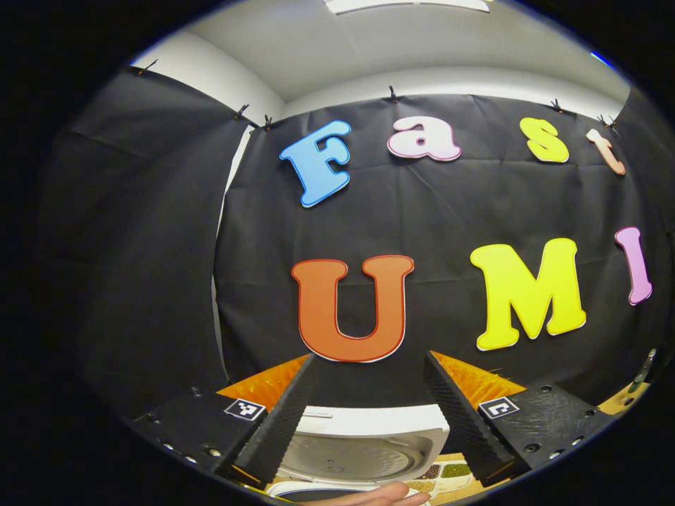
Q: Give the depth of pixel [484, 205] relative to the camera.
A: Approximately 0.452 meters.
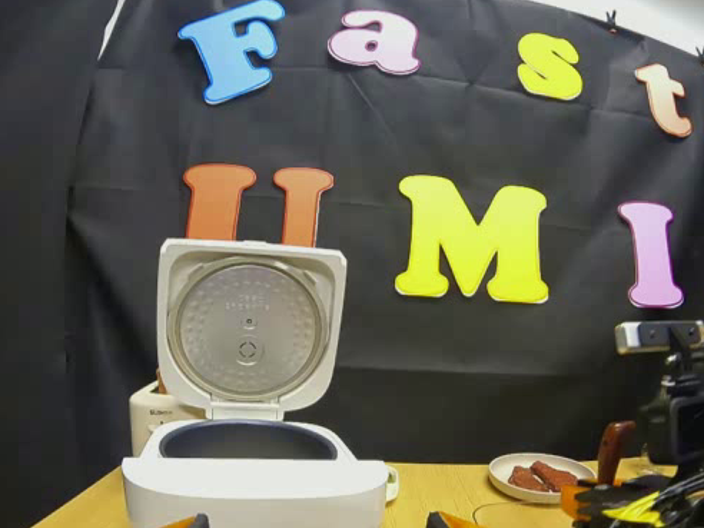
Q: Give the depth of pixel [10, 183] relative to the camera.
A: Approximately 0.649 meters.
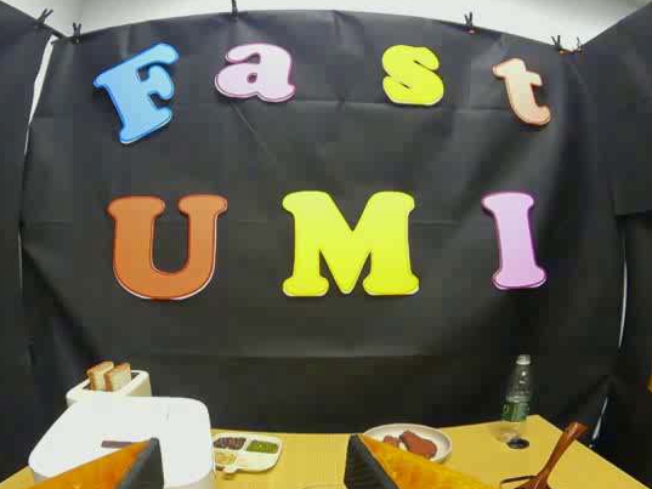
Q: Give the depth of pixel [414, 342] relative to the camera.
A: Approximately 0.886 meters.
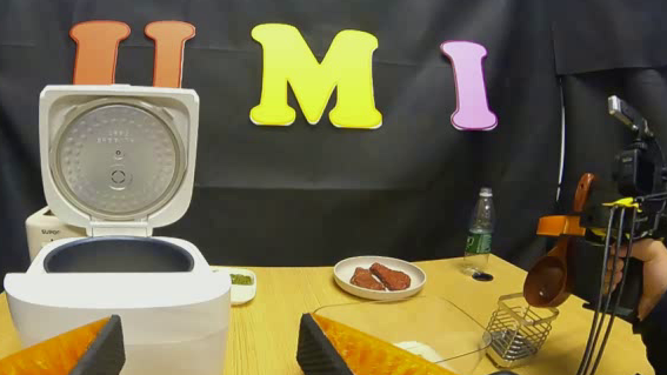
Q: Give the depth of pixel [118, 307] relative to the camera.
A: Approximately 0.242 meters.
